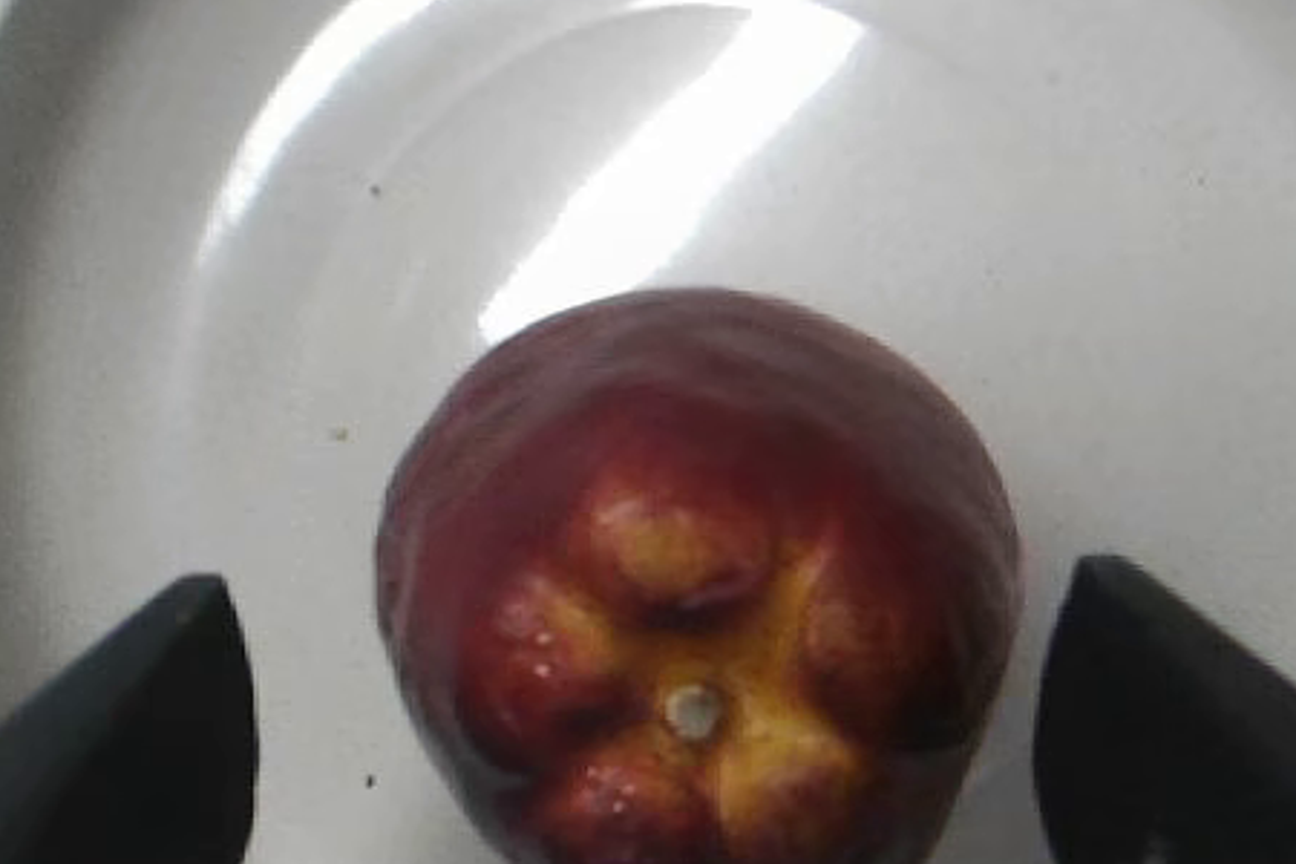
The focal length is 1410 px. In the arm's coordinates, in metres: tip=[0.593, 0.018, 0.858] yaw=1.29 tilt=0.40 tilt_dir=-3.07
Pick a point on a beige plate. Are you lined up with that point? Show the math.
Beige plate: at (1236, 185)
Spot straight below the gripper: (710, 567)
Offset right in the picture ≈ 0.062 m
Offset up in the picture ≈ 0.047 m
Picture right, in the arm's axes = (cos(yaw), sin(yaw)) = (cos(1.29), sin(1.29)) = (0.277, 0.961)
Picture up, in the arm's axes = (-sin(yaw), cos(yaw)) = (-0.961, 0.277)
Move = offset right × picture right + offset up × picture up = 0.062 × (0.277, 0.961) + 0.047 × (-0.961, 0.277) = (-0.028, 0.073) m
Goal = tip + move = (0.593, 0.018) + (-0.028, 0.073) = (0.565, 0.091) m
Length of the move = √((-0.028)² + 0.073²) = 0.078 m
Lined up (within 0.02 m)? 0.078 ≥ 0.02, so no
